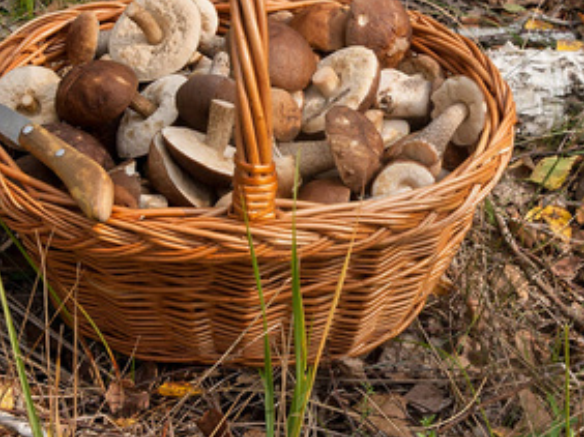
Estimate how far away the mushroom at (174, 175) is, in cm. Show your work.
Opposite edges: (152, 138), (211, 206)
True span ≈ 20.1 cm
Span in the image = √((211 − 152)² + (206 − 138)²) = 90 px
Focal length ≈ 790 px
Distance from the camera = focal length × true span / span in the image = 790 × 20.1 / 90 = 176.4 cm
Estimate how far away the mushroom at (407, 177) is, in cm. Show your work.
Opposite edges: (370, 194), (434, 177)
True span ≈ 15.4 cm
Span in the image = √((434 − 370)² + (194 − 177)²) = 66 px
Distance from the camera = focal length × true span / span in the image = 790 × 15.4 / 66 = 184.3 cm
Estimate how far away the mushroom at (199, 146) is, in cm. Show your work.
Opposite edges: (216, 99), (217, 187)
True span ≈ 20.1 cm
Span in the image = √((217 − 216)² + (187 − 99)²) = 88 px
Distance from the camera = focal length × true span / span in the image = 790 × 20.1 / 88 = 180.4 cm
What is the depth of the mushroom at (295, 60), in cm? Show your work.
Opposite edges: (289, 25), (289, 92)
True span ≈ 17.4 cm
Span in the image = 92 − 25 = 67 px
Distance from the camera = focal length × true span / span in the image = 790 × 17.4 / 67 = 205.2 cm
